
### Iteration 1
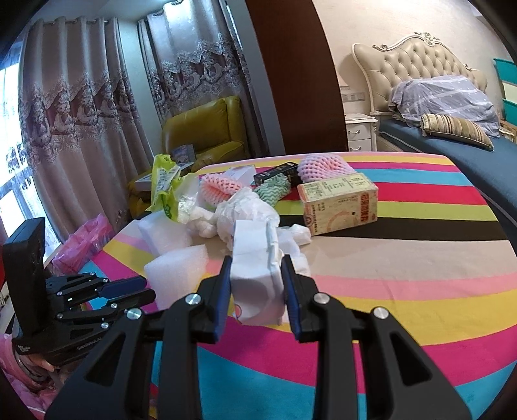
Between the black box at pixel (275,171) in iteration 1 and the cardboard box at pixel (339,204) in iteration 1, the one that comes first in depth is the cardboard box.

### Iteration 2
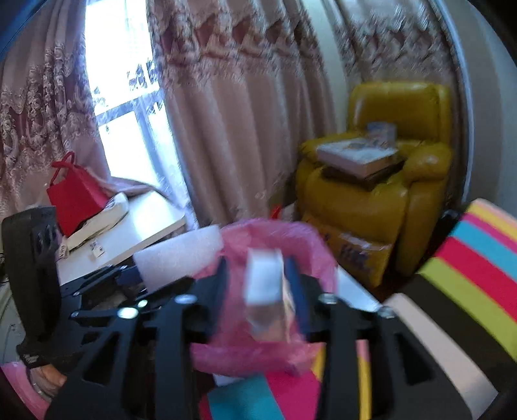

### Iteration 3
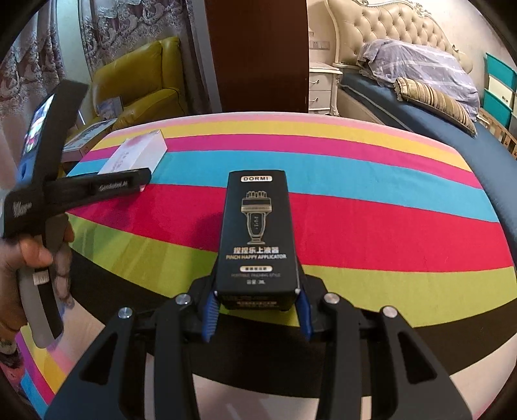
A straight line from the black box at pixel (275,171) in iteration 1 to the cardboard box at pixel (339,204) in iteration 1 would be 166 millimetres long.
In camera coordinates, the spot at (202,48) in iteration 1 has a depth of 1401 millimetres.
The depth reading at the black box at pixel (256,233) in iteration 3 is 101 millimetres.
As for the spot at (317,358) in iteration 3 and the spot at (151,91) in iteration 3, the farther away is the spot at (151,91) in iteration 3.
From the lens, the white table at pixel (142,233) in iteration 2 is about 471 millimetres away.
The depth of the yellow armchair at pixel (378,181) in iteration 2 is 836 millimetres.
